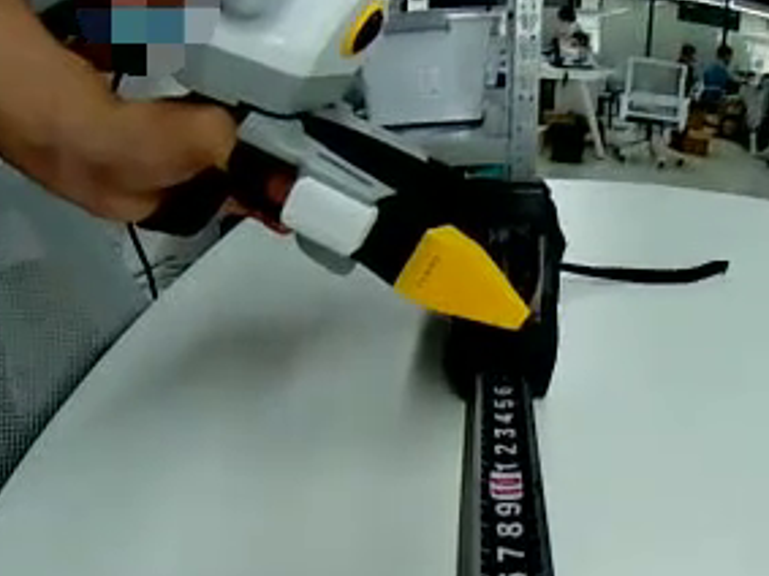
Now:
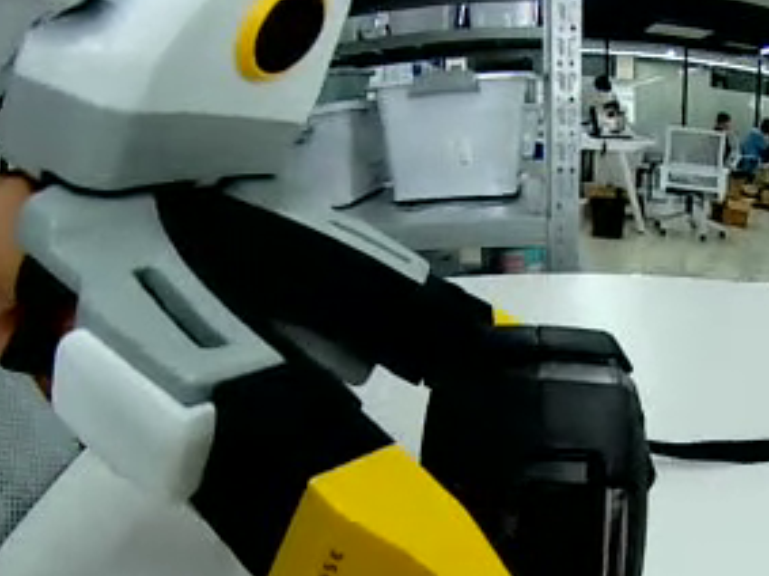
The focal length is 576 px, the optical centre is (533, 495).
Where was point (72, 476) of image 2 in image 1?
[149, 315]
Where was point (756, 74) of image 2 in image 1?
[724, 9]
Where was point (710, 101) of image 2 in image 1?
[676, 34]
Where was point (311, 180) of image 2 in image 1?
hidden
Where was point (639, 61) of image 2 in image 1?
out of view
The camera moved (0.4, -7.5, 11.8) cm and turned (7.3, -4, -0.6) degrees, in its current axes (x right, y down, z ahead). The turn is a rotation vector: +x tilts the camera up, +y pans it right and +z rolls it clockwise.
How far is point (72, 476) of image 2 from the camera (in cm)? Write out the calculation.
Same point in image 1: (149, 315)
Lens distortion: too large to triangulate
Depth: about 23.6 cm
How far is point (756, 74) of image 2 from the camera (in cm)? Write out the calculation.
Same point in image 1: (724, 9)
Lens distortion: too large to triangulate
Depth: about 440.7 cm
